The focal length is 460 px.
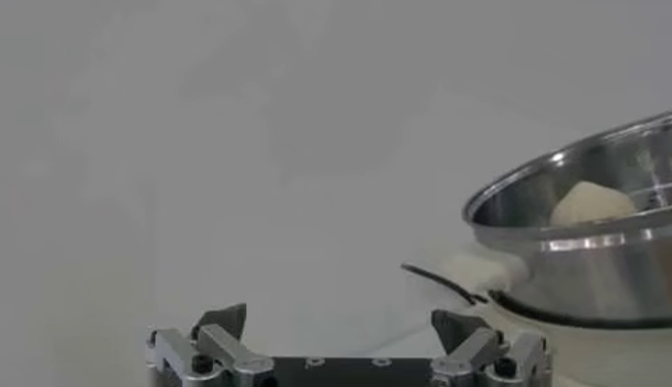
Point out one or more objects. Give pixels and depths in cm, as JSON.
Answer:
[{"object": "steamer", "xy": [650, 271], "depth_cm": 29.2}]

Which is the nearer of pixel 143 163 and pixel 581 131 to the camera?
pixel 143 163

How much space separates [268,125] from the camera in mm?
695

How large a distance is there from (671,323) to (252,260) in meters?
0.535

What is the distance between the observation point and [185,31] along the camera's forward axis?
67.2 cm

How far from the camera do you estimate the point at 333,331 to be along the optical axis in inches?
28.87

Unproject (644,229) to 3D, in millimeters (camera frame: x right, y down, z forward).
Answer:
(187, 22, 285)

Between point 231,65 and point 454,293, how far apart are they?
50.6 cm

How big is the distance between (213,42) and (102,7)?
167 mm

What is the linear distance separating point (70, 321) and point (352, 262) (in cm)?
44.3

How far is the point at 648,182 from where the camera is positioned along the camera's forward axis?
1.599 ft

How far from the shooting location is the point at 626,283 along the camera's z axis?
0.991 ft

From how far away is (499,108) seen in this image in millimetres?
737

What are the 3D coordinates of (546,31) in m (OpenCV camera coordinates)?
(0.329, -0.252, 0.737)

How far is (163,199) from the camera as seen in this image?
0.685 m

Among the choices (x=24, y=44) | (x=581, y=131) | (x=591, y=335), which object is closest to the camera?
(x=591, y=335)

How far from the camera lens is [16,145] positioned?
2.150 ft
